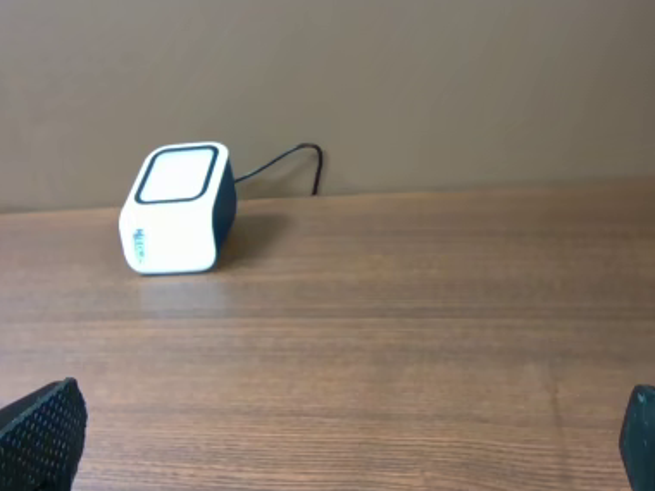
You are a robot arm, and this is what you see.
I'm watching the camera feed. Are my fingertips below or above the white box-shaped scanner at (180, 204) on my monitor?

In the camera image, the fingertips are below the white box-shaped scanner at (180, 204).

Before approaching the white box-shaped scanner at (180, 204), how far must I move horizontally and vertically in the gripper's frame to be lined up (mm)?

Go 159 mm left and 137 mm down.

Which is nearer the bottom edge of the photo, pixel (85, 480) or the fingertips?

Pixel (85, 480) is nearer the bottom of the photo than the fingertips.

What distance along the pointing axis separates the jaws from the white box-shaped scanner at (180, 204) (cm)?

About 38.5 cm along the axis.

